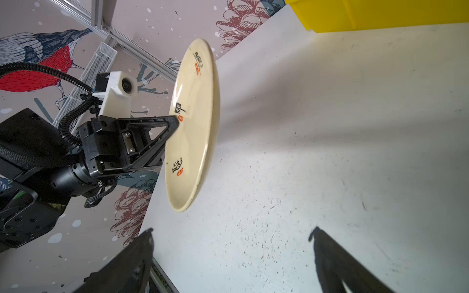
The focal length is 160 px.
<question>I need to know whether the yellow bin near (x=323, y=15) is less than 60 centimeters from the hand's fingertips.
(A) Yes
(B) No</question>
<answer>(A) Yes</answer>
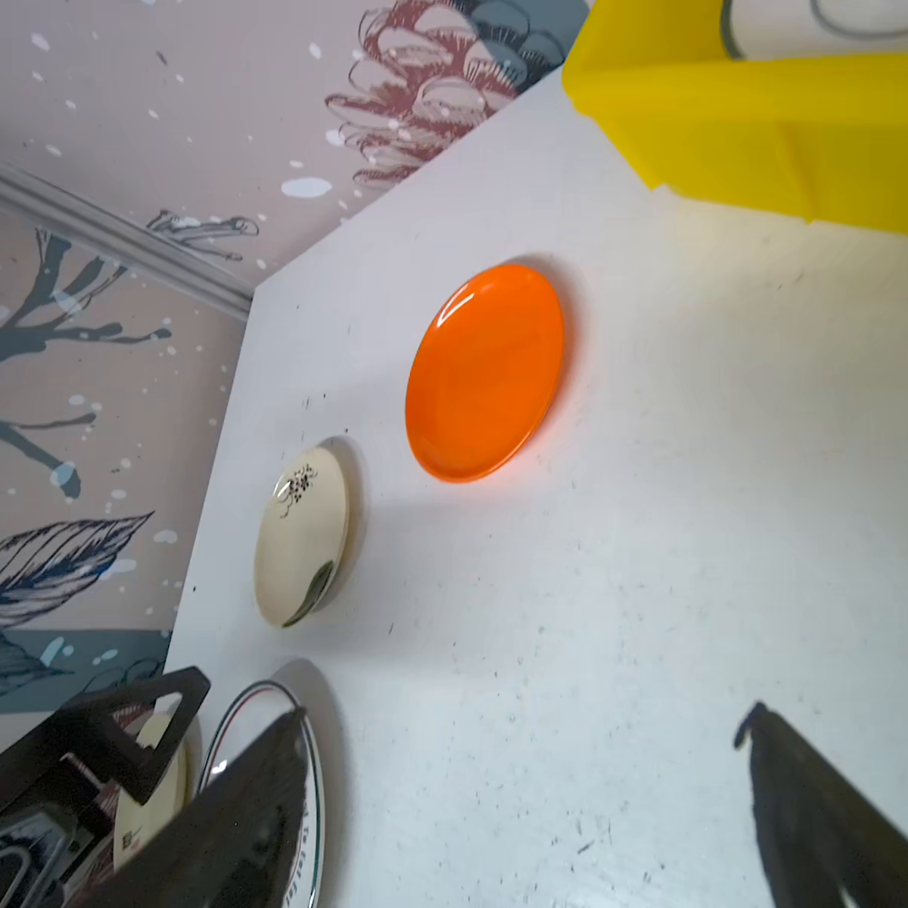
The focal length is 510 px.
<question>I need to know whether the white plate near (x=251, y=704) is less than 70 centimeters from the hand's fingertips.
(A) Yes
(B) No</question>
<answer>(A) Yes</answer>
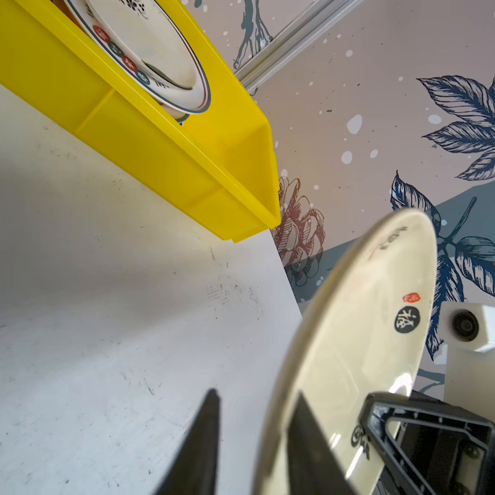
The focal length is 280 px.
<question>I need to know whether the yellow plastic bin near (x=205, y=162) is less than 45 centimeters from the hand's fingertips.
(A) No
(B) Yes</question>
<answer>(B) Yes</answer>
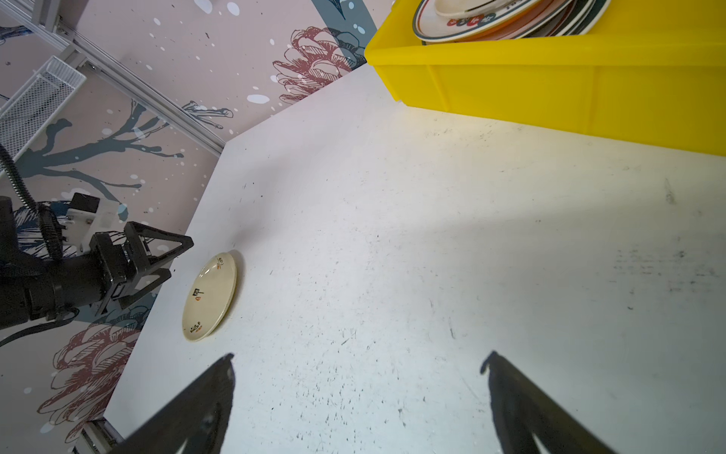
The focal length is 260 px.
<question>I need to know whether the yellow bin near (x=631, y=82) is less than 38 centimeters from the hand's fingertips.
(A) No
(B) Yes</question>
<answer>(B) Yes</answer>
